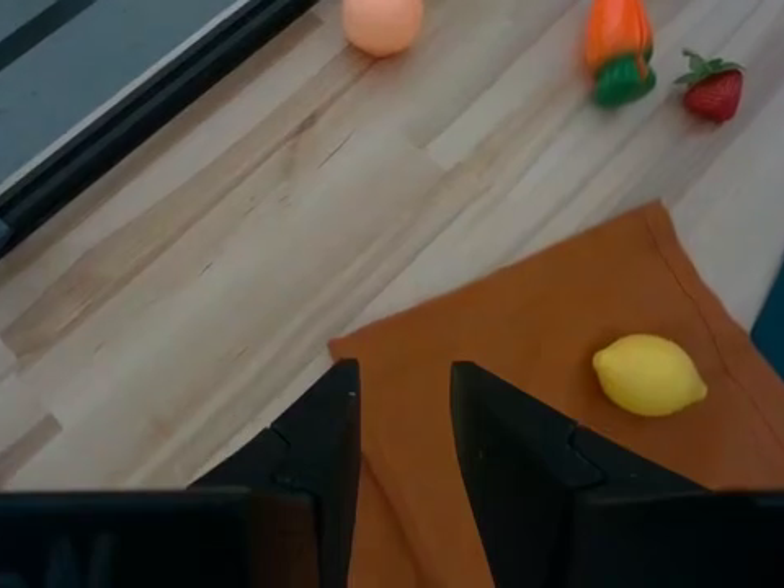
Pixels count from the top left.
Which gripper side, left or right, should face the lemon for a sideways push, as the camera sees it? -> right
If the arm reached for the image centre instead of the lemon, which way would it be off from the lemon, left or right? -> left
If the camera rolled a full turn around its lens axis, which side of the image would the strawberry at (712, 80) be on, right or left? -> right
